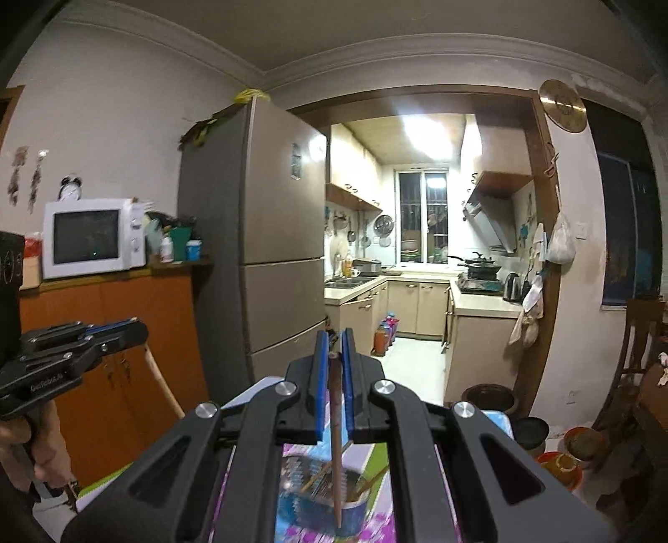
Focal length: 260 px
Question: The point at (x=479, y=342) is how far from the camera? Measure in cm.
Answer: 142.5 centimeters from the camera.

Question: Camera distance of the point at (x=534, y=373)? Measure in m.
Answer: The camera is 1.086 meters from the point at (x=534, y=373).

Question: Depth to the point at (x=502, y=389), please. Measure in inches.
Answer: Depth: 51.1 inches.

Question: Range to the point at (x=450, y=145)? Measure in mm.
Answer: 2432 millimeters, roughly.

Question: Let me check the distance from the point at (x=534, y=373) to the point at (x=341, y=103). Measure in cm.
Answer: Just about 201.8 centimeters.

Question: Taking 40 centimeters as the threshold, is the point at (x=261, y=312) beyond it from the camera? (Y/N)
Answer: Y

